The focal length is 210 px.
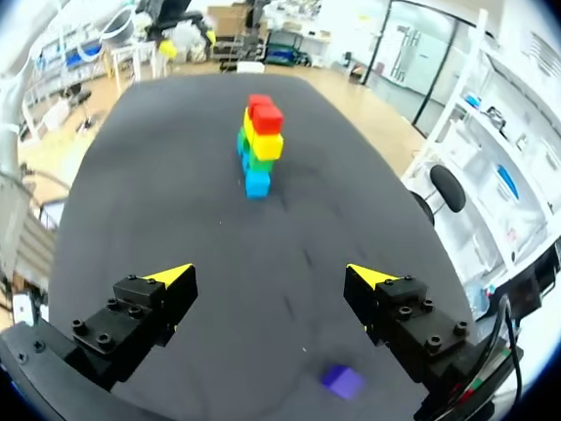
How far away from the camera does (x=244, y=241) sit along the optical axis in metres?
0.26

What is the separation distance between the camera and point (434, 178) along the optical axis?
939 mm

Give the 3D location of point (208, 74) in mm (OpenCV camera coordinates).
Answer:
(-255, -476, 582)

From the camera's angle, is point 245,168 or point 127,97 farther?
point 127,97

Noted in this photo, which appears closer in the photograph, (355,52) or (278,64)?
(278,64)

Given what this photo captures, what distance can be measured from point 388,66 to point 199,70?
3746mm

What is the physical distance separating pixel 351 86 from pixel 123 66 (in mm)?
4491

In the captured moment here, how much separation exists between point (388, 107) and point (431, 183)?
265.9 cm

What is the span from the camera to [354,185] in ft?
1.21

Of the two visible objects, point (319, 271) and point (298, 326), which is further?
point (319, 271)

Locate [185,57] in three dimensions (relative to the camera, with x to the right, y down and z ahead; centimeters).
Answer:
(-167.5, -264.9, 257.9)

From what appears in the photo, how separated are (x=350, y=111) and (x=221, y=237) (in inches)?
108.97

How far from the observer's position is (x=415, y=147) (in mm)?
2330

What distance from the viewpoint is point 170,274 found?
8.2 cm

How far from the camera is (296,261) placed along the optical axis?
10.12 inches

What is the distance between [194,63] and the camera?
2.62 metres

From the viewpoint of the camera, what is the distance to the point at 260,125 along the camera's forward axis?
235mm
